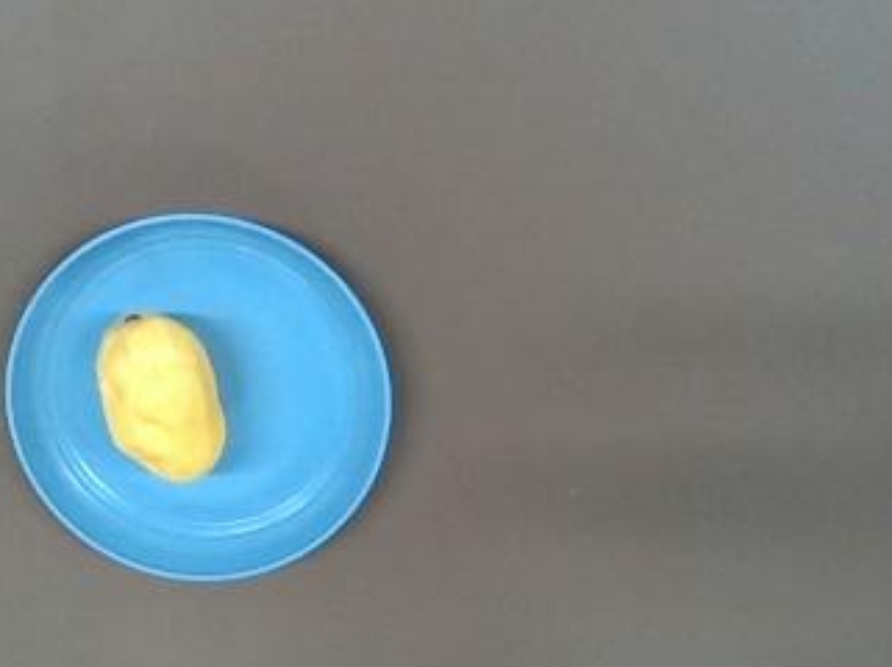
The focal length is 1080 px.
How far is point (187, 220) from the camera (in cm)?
53.8
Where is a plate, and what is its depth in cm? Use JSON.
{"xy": [293, 343], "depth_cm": 55.7}
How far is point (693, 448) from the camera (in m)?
0.57
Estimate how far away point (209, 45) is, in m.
0.53
